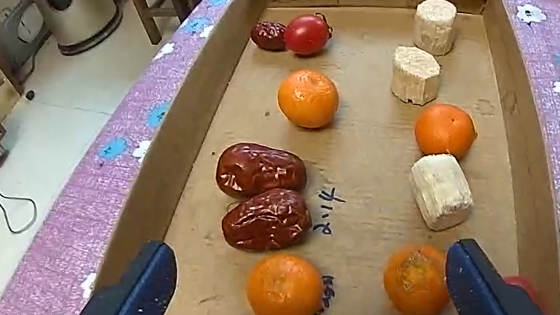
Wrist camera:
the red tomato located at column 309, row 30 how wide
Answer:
Approximately 3.4cm.
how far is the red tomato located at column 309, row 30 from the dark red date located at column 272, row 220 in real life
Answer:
Best guess: 14.9cm.
